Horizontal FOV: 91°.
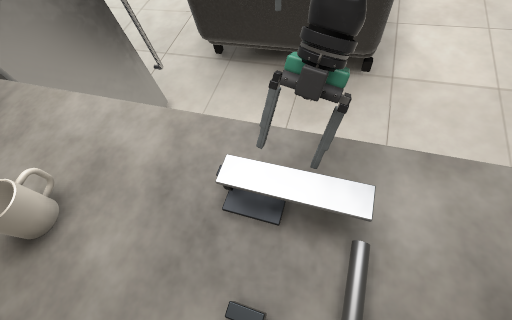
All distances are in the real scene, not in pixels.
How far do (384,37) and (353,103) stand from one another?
0.70 meters

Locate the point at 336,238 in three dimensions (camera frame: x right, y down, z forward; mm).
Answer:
(122, 119, 385)

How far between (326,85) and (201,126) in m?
0.29

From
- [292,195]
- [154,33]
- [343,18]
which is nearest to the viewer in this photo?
[343,18]

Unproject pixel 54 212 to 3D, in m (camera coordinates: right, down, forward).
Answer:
(-0.365, 0.095, 0.458)

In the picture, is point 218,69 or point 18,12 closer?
point 18,12

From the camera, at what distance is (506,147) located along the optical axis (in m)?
1.37

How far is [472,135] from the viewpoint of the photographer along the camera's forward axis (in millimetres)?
1428

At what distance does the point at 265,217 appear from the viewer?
1.336 ft

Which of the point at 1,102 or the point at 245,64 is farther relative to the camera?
the point at 245,64

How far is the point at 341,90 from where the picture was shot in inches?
12.53

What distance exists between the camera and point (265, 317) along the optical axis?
1.108 feet

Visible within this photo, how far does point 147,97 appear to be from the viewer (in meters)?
1.65

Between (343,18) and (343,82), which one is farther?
(343,82)

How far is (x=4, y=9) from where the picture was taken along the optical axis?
89.5 centimetres

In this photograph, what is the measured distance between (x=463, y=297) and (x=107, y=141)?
0.66m

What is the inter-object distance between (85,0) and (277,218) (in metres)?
1.38

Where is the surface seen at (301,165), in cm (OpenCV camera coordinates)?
(8.1, 1.0, 45.3)

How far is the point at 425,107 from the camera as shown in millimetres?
1559

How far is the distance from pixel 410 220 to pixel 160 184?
0.42m

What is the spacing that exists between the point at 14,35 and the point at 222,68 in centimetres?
124.8

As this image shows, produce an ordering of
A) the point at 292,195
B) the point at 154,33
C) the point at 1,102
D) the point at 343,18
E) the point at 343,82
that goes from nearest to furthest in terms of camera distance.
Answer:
the point at 343,18, the point at 343,82, the point at 292,195, the point at 1,102, the point at 154,33

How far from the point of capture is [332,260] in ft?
1.22
